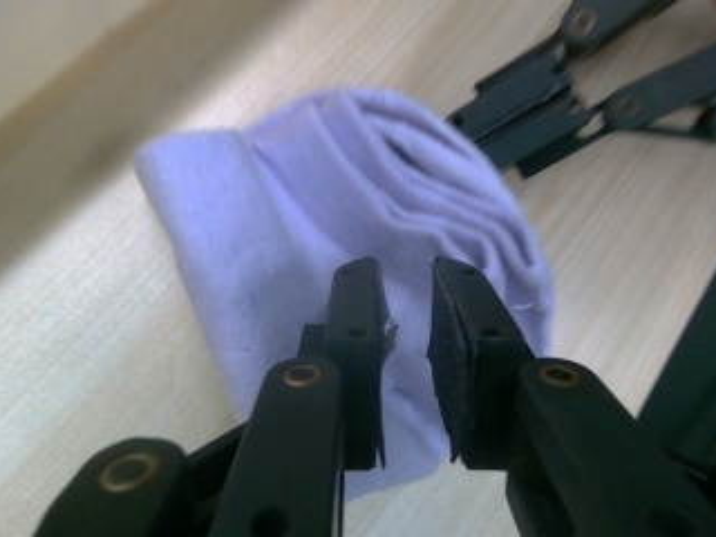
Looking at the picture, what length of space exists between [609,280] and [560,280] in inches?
0.80

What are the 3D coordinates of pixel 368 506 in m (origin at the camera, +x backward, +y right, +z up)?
(-0.136, 0.003, -0.067)

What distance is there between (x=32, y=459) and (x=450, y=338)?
104 mm

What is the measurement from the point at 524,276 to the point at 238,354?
0.065 meters

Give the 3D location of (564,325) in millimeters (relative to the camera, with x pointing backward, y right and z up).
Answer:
(-160, 68, -19)

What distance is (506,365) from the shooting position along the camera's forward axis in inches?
2.86

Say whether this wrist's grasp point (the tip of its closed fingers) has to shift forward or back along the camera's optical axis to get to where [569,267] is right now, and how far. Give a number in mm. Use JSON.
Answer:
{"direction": "forward", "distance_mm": 49}

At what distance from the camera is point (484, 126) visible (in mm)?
117

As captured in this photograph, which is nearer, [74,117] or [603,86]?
[74,117]

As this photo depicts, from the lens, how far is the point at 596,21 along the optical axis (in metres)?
0.113

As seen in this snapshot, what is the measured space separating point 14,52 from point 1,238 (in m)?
0.044

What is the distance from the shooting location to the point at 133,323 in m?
0.123

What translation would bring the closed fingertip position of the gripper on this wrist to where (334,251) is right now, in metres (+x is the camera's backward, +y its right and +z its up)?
(0.004, -0.015, 0.011)

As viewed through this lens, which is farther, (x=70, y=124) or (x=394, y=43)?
(x=394, y=43)

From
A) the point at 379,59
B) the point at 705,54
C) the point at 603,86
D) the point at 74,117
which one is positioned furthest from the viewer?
the point at 603,86

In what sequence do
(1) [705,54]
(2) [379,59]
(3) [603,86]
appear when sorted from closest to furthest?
(1) [705,54] → (2) [379,59] → (3) [603,86]

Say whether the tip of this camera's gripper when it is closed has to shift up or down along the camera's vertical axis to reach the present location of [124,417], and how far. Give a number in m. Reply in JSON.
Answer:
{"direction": "down", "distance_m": 0.030}

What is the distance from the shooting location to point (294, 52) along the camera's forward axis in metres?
0.141

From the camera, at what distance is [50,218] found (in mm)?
119

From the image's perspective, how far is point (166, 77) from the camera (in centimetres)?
13.0

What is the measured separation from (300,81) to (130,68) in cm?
4.5

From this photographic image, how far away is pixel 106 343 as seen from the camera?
0.121 metres

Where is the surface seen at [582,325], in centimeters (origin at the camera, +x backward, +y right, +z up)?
(-16.2, 7.5, -1.9)

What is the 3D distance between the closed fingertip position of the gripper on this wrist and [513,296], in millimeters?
28

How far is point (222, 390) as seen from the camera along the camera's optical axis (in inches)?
5.05

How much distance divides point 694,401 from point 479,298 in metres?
0.207

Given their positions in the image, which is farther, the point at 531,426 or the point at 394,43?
the point at 394,43
